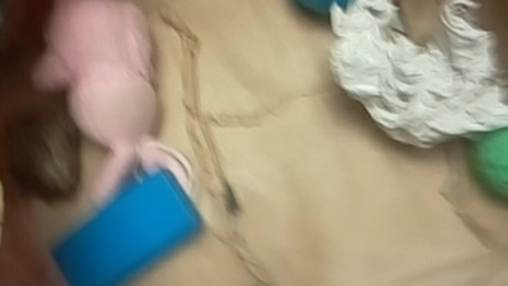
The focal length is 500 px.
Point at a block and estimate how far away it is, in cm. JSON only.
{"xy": [128, 234], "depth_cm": 19.7}
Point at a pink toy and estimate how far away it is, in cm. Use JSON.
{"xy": [102, 68], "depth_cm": 18.9}
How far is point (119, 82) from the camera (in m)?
0.191
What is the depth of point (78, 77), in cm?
19.1
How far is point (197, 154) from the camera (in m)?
0.210
